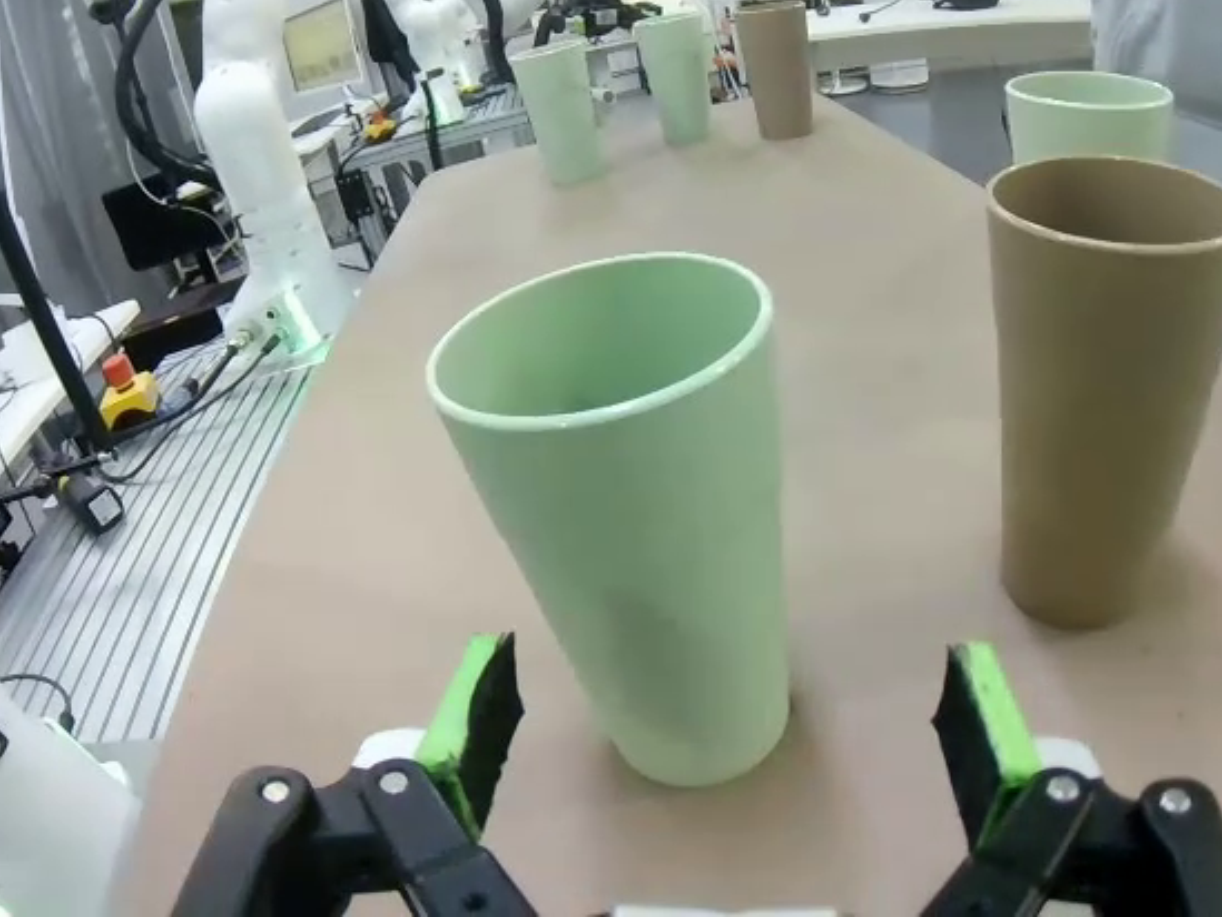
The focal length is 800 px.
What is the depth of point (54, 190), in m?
3.431
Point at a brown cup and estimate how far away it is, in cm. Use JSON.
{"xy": [1111, 408], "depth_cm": 21.4}
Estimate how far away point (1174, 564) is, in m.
0.286
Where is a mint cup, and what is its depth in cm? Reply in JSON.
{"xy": [622, 504], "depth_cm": 17.5}
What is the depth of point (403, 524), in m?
0.413
